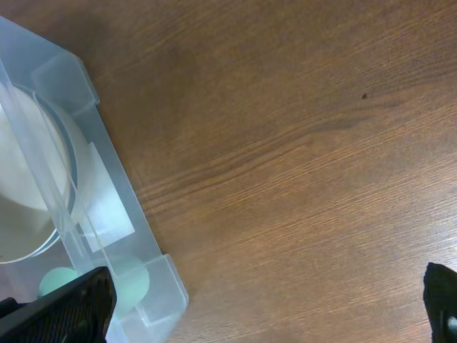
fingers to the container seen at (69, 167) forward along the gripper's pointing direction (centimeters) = 21.9
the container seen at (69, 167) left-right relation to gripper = left
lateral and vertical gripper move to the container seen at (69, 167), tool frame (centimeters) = left 20.2 / down 5.8
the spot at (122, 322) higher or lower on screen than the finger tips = lower
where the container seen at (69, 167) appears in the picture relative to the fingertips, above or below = above
